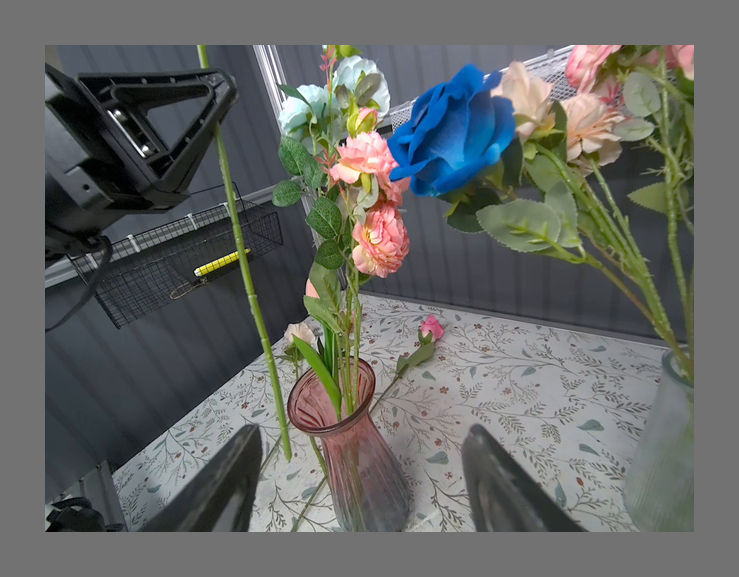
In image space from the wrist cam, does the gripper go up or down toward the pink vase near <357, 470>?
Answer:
down
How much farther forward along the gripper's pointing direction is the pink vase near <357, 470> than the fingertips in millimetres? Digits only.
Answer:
128
